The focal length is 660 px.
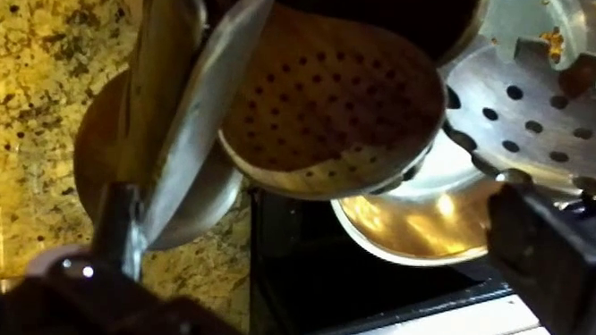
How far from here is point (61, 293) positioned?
0.340 ft

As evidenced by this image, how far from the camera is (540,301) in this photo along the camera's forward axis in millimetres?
148

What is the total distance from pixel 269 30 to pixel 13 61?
0.222 metres

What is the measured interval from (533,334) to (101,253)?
0.478 meters

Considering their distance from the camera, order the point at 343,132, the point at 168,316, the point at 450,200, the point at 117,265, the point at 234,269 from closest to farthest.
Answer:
the point at 168,316, the point at 117,265, the point at 343,132, the point at 450,200, the point at 234,269

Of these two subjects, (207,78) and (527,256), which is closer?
(527,256)

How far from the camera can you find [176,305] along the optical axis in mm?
96

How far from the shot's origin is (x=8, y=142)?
44.1 centimetres

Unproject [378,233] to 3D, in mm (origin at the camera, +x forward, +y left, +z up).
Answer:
(522, -60, -51)

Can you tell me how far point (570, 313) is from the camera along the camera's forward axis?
5.48 inches

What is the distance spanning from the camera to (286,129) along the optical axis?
257mm

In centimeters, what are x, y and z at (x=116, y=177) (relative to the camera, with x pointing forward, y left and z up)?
(23.7, 6.7, -0.4)

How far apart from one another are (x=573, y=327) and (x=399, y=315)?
1.345 feet

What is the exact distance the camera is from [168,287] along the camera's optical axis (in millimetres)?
570

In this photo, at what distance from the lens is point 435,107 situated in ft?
0.809

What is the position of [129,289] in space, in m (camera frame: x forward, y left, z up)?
(0.106, 0.028, -0.020)

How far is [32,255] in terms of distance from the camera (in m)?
0.495

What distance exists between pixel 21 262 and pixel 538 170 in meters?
0.388

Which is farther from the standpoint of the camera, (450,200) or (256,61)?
(450,200)

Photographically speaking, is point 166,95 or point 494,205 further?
point 166,95

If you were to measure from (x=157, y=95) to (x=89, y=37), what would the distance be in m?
0.257

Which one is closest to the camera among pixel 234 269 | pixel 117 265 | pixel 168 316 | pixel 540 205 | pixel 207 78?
pixel 168 316

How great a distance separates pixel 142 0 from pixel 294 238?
13.59 inches
